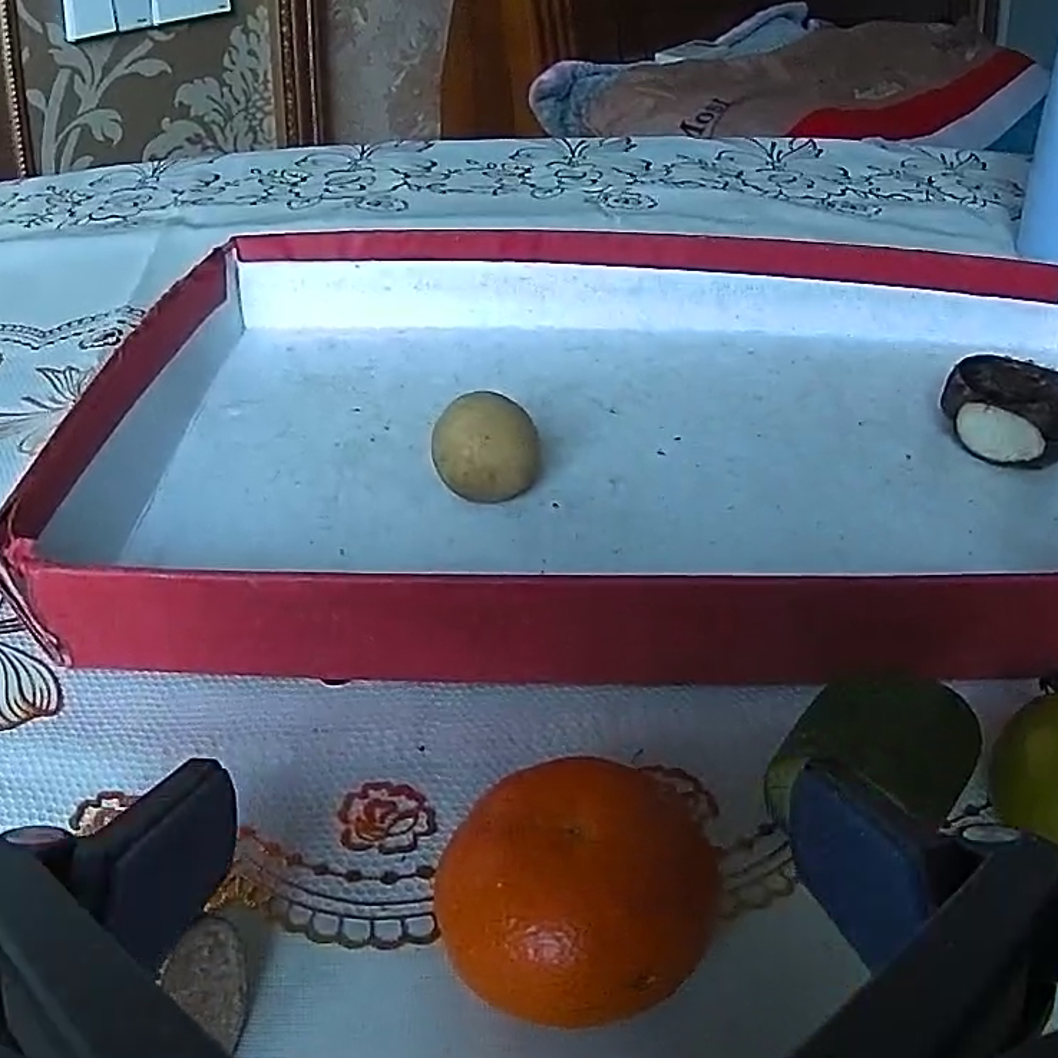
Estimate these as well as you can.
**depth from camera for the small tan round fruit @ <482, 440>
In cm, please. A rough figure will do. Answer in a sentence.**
Relative to the camera, the small tan round fruit @ <482, 440> sits at a depth of 27 cm.

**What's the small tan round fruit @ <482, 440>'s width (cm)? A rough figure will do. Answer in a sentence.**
To fit around the small tan round fruit @ <482, 440>, the fingers should spread 3 cm.

